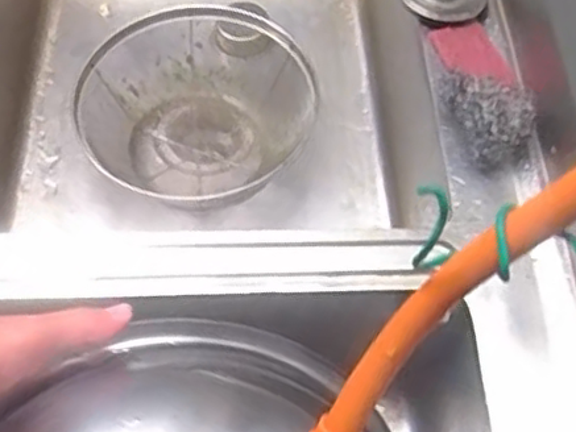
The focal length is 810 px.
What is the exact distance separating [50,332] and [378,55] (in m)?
0.639

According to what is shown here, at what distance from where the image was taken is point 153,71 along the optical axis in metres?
0.908

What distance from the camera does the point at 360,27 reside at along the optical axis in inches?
39.74

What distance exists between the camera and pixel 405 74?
97.7 centimetres

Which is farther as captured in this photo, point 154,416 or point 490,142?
point 490,142

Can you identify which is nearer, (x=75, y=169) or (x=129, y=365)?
(x=129, y=365)

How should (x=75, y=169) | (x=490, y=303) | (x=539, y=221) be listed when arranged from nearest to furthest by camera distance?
(x=539, y=221)
(x=490, y=303)
(x=75, y=169)

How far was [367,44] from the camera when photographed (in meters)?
1.013

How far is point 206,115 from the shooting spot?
910mm

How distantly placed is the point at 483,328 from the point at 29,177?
1.670 feet

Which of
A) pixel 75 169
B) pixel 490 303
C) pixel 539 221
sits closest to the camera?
pixel 539 221

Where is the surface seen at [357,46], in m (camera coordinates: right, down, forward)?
(0.086, -0.209, 0.990)

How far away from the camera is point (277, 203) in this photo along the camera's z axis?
86.8cm

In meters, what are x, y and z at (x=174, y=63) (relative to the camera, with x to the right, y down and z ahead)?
(-0.129, -0.173, 0.913)

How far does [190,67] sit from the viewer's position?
921 mm

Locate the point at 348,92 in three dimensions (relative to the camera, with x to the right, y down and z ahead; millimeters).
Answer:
(70, -143, 934)

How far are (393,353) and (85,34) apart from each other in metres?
0.799

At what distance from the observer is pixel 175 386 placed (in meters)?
0.520

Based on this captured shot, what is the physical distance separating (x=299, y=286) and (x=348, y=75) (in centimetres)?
43.0

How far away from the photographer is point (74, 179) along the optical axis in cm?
86.4

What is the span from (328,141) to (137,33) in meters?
0.241

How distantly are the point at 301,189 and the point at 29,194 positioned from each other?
0.285 meters
